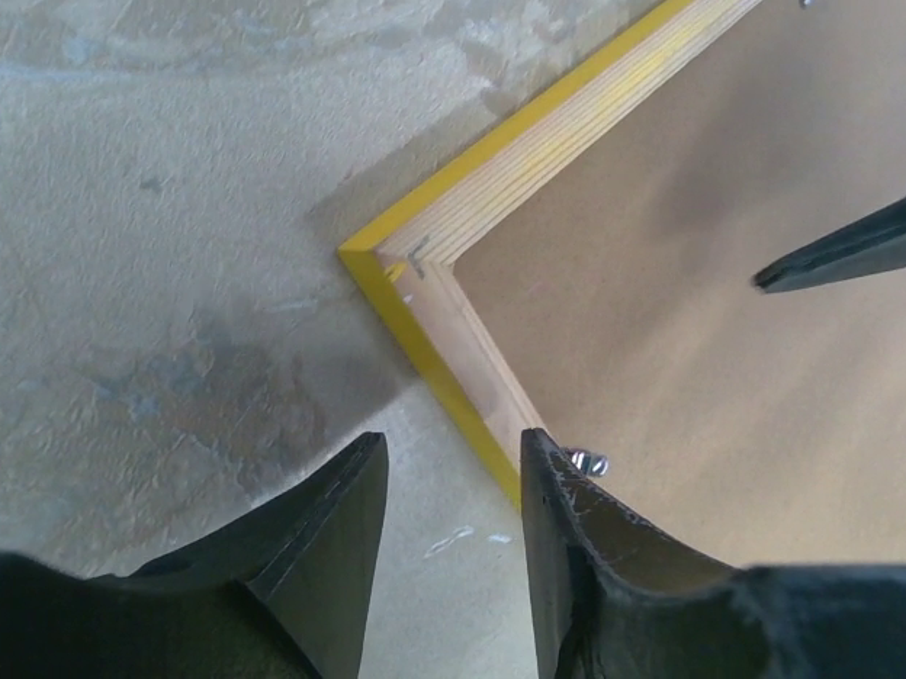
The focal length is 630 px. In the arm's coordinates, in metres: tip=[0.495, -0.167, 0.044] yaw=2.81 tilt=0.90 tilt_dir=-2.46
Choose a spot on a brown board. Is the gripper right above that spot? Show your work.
Brown board: at (792, 424)
Spot straight below the gripper: (402, 419)
Error right in the picture ≈ 0.192 m
Error up in the picture ≈ -0.027 m
Picture right, in the arm's axes = (cos(yaw), sin(yaw)) = (cos(2.81), sin(2.81)) = (-0.946, 0.326)
Picture up, in the arm's axes = (-sin(yaw), cos(yaw)) = (-0.326, -0.946)
Move = error right × picture right + error up × picture up = 0.192 × (-0.946, 0.326) + (-0.027) × (-0.326, -0.946) = (-0.173, 0.088) m
Target = tip + move = (0.495, -0.167) + (-0.173, 0.088) = (0.322, -0.079) m
Distance to move = √((-0.173)² + 0.088²) = 0.194 m
Lined up (within 0.02 m)? 0.194 ≥ 0.02, so no
